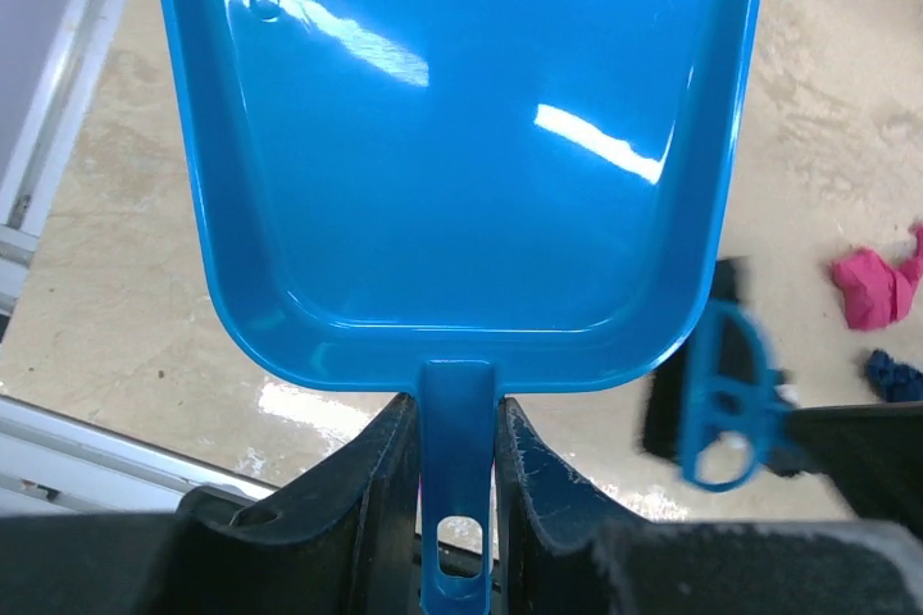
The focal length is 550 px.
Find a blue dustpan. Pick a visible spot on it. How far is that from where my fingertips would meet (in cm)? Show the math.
Where the fingertips would meet: at (458, 402), depth ≈ 14.8 cm
Blue dustpan: at (462, 153), depth ≈ 13.0 cm
Ahead = object depth − fingertip depth = 13.0 − 14.8 = -1.8 cm
Right of the fingertips ≈ 0.2 cm
Down from the fingertips ≈ -6.2 cm
Total distance = √(ahead² + right² + down²) = √((-1.8)² + 0.2² + (-6.2)²) = 6.5 cm
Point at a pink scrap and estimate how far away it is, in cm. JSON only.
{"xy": [877, 285], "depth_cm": 32.7}
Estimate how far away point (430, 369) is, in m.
0.127
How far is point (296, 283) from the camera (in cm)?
13.7
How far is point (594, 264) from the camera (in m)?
0.137
